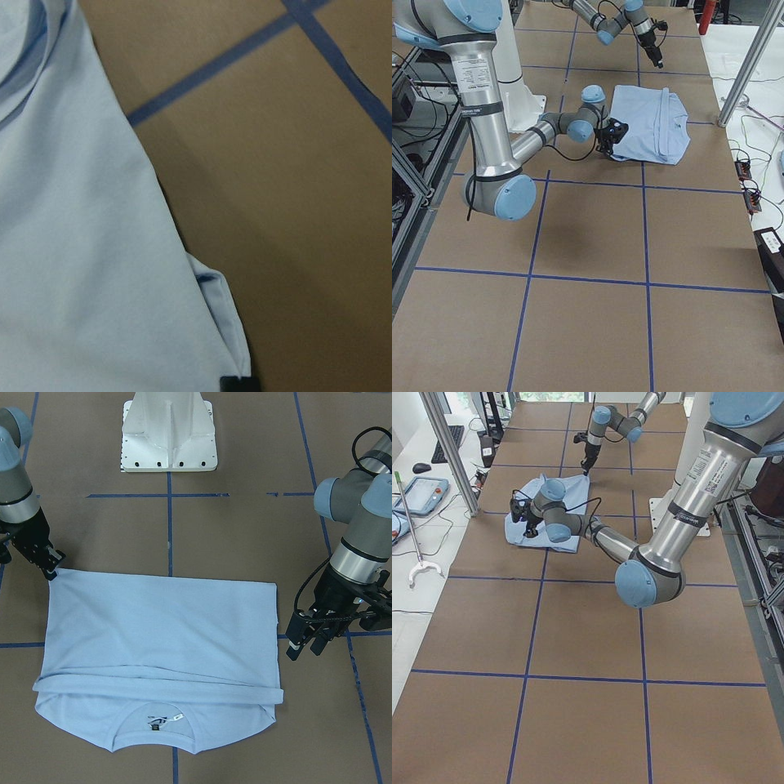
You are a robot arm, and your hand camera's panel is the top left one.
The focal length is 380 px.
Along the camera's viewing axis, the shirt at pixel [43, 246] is 22.7 cm out.
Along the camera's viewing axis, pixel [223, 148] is 21.8 cm out.
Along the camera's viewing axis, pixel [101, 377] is 20.8 cm out.
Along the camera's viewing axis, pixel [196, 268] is 20.7 cm out.
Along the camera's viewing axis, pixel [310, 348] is 19.1 cm out.
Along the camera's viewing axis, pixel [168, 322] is 20.3 cm out.
